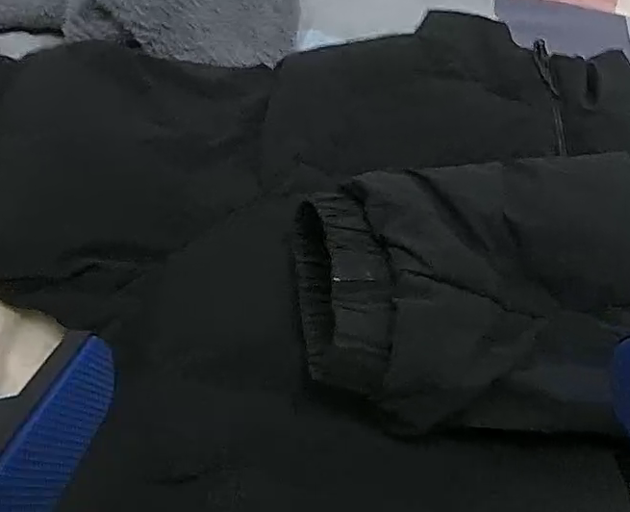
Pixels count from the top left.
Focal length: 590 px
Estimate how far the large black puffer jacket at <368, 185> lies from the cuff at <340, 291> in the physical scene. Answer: 0.055 m
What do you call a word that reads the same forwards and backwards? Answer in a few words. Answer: A palindrome
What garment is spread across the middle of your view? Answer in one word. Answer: Jacket
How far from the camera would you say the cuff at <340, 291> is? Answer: 0.259 m
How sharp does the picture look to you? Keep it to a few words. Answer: Slightly soft and grainy
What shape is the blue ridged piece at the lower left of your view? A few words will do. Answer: Long with a rounded tip
